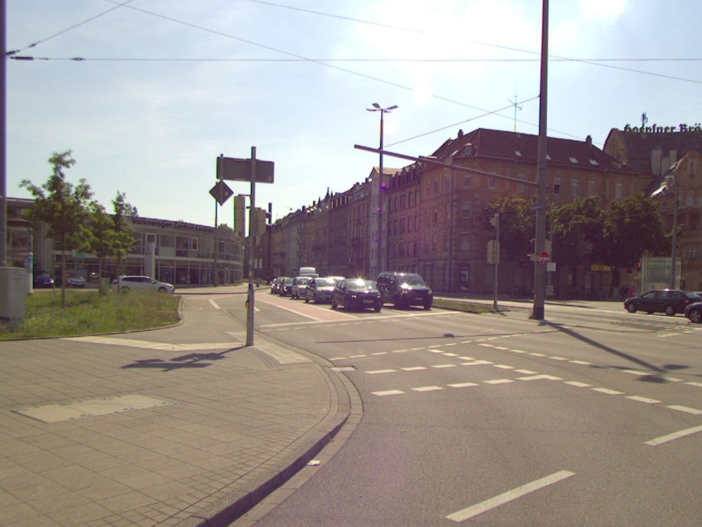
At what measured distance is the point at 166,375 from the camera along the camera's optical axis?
895 cm

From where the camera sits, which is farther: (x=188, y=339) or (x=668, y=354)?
(x=188, y=339)

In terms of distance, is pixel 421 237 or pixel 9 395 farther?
pixel 421 237

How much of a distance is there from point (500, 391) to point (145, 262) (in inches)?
2346

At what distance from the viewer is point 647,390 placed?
27.3 feet

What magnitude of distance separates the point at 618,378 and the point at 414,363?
359cm

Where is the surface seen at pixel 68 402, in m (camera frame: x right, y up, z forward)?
(-3.34, -1.58, 7.05)

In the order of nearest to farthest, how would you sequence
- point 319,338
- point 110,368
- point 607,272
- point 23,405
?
point 23,405
point 110,368
point 319,338
point 607,272

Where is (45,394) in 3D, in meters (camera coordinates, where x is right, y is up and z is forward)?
(-3.74, -1.55, 7.29)

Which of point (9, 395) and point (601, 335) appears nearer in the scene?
point (9, 395)

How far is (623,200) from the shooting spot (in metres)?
67.5

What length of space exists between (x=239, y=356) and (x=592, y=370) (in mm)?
6583

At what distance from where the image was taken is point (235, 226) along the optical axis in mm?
14146

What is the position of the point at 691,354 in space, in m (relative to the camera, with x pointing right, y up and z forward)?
(7.44, -1.91, 12.72)

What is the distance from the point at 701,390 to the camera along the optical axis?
8368 mm

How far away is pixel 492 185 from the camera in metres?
69.4

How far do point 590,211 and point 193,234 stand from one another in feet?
149

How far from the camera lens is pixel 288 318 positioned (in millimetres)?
22642

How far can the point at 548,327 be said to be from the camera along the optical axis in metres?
19.4

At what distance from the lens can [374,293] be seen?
90.0 ft

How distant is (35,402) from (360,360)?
613cm

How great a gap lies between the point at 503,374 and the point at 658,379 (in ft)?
8.03

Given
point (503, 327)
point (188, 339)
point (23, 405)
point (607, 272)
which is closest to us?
point (23, 405)
